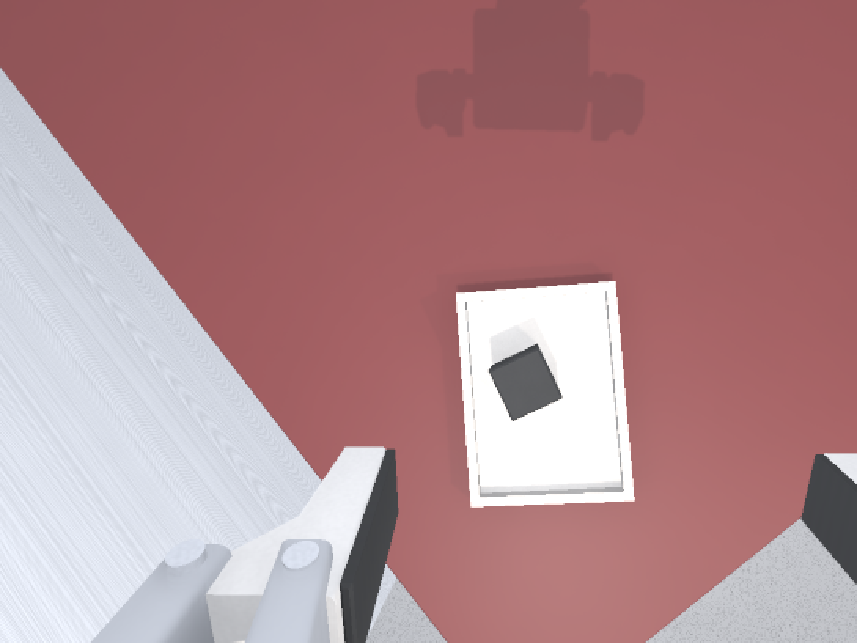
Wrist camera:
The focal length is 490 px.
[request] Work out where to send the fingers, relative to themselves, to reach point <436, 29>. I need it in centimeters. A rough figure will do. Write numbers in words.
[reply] six centimetres left / fifteen centimetres up / thirty-two centimetres forward
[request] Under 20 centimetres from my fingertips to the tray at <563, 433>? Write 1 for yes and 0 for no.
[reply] 0
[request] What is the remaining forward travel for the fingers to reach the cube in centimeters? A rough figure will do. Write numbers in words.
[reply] twenty centimetres
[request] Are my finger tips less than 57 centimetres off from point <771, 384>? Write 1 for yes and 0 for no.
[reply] 1
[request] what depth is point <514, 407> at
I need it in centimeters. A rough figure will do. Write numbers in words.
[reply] thirty-one centimetres
